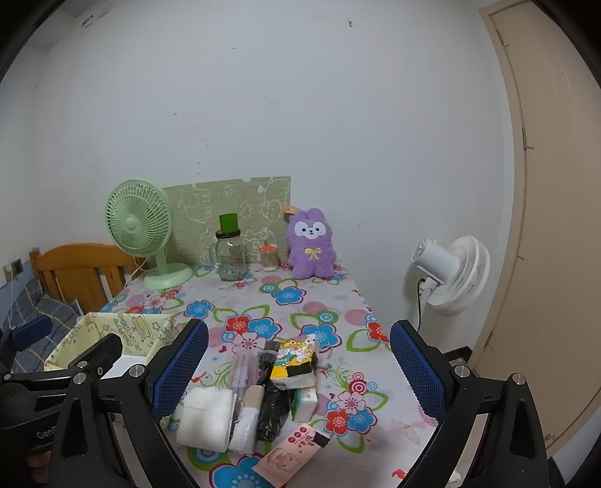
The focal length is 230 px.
### camera to pixel (x=440, y=271) distance pls
A. 0.64 m
B. 1.04 m
A

### What is the Euclidean distance between pixel (x=440, y=271) and pixel (x=307, y=284)?
A. 1.70 m
B. 0.43 m
C. 0.85 m
B

### Estimate the distance that separates pixel (x=421, y=89) and pixel (x=251, y=222).
A. 0.35 m
B. 1.23 m
C. 0.81 m
D. 0.53 m
C

### Are the camera and pixel (x=155, y=89) separated by more than 1.1 m?
A. No
B. Yes
A

### Give me the depth of pixel (x=421, y=89).
A. 1.04 m
B. 0.60 m
B

### Estimate the camera's range to pixel (x=364, y=78).
A. 0.17 m
B. 1.11 m
C. 0.31 m
D. 0.59 m
D

### Tell me the distance between the camera and pixel (x=295, y=277).
A. 1.26 m
B. 0.65 m
B

